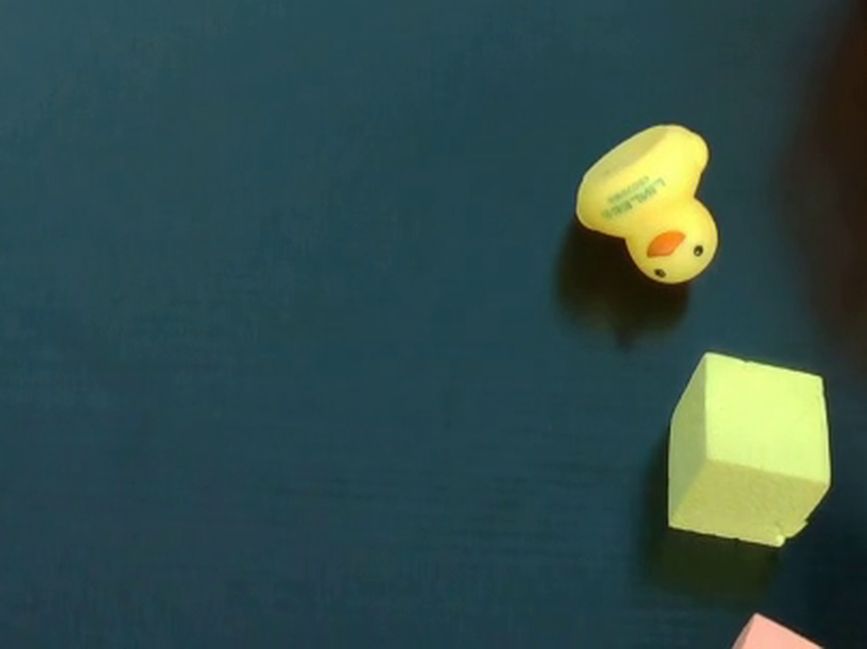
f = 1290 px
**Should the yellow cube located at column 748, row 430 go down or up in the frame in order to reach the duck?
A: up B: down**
A

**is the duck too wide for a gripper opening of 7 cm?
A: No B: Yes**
A

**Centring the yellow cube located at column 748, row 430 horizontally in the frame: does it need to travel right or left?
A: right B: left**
B

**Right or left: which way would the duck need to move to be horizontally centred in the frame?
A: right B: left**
B

